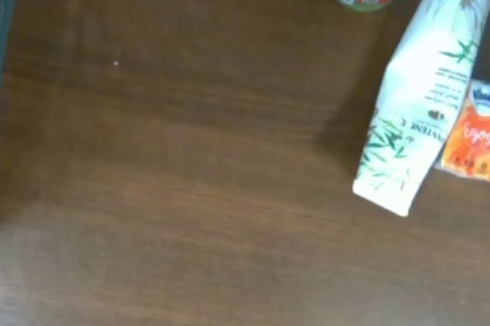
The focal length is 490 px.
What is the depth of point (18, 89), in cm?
40.7
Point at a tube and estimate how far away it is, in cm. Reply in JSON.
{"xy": [433, 59], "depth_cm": 38.5}
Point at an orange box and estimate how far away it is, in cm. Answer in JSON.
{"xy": [474, 154], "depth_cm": 40.0}
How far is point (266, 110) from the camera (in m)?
0.417
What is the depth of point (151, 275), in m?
0.420
